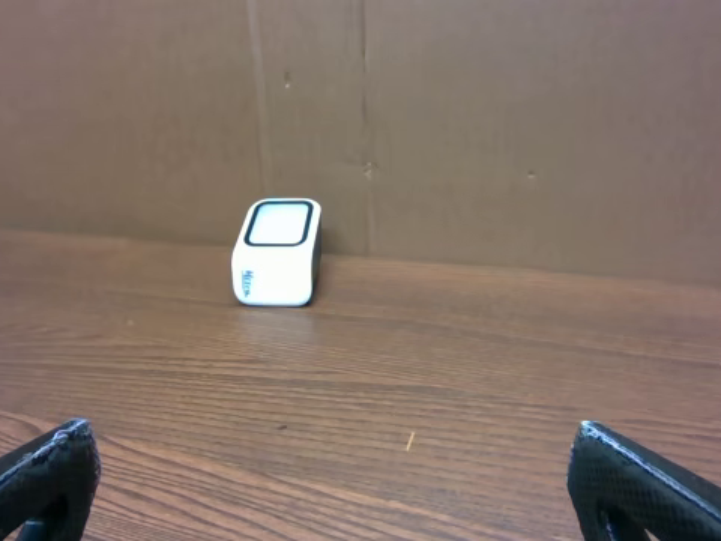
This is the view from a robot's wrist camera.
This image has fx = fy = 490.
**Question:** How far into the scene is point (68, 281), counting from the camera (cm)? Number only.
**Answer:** 61.4

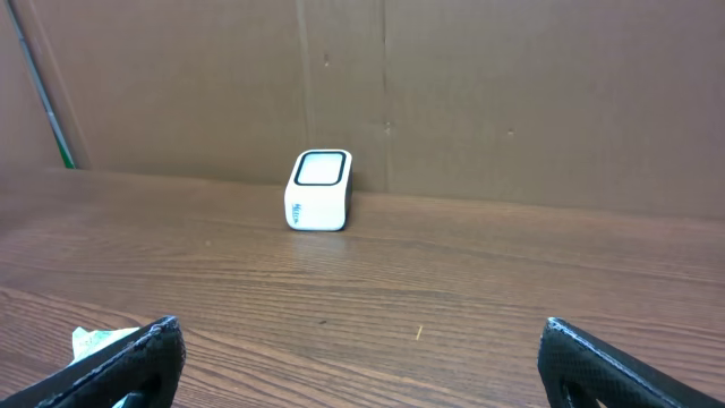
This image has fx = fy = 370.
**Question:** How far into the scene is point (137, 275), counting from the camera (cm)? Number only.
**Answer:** 45.9

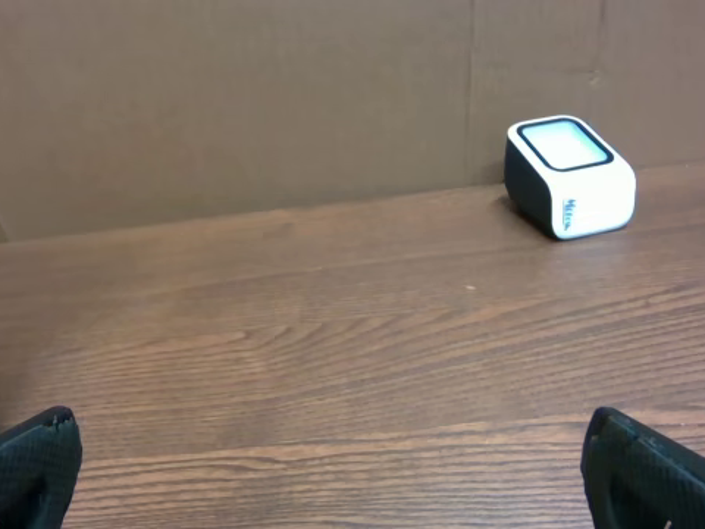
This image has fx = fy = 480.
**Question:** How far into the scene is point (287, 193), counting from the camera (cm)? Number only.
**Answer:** 64.2

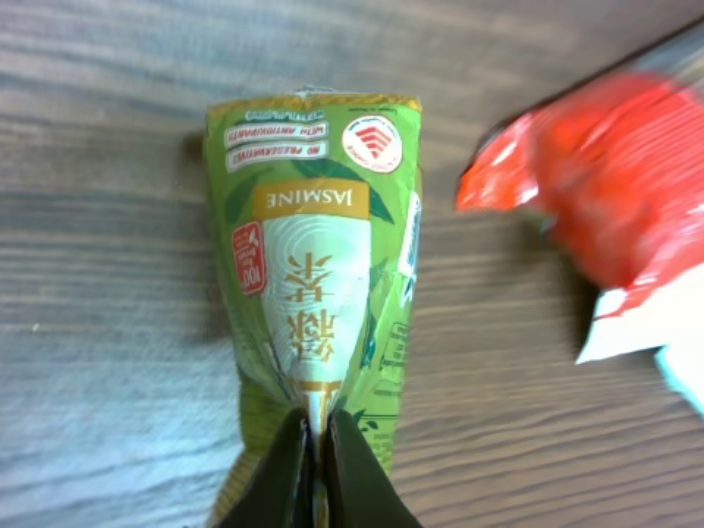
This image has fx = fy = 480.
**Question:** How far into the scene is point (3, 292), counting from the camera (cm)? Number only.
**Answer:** 14.3

